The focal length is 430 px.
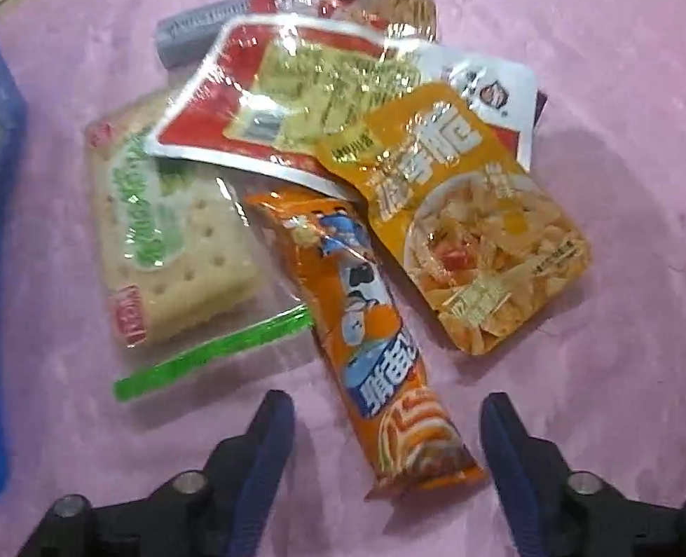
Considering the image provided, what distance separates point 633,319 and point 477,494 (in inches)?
3.56

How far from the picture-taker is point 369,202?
0.142 meters

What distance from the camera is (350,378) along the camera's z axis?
12.3 centimetres

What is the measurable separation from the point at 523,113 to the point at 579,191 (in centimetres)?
4.1

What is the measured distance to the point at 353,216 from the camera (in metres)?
0.141

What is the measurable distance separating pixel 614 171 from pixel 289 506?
19.2cm

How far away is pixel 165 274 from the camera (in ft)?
0.452

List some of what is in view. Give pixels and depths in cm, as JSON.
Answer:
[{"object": "cracker pack", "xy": [160, 230], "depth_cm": 14.3}, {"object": "long orange pack", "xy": [371, 328], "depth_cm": 12.4}, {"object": "red-and-white pouch", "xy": [300, 97], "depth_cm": 16.2}, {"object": "yellow pouch", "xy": [467, 230], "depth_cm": 13.9}]

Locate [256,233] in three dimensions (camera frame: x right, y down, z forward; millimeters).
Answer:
(-29, -15, 143)

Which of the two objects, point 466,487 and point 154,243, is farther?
point 154,243

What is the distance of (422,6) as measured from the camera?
17.7 centimetres

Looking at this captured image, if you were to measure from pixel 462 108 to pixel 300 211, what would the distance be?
0.239 feet

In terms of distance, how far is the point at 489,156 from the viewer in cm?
14.3

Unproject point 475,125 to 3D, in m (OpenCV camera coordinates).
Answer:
(0.048, -0.057, 0.147)

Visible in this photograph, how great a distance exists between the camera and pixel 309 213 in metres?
0.139

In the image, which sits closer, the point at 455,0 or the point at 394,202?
the point at 394,202

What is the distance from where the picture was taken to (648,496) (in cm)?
11.3

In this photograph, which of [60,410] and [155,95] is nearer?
[60,410]
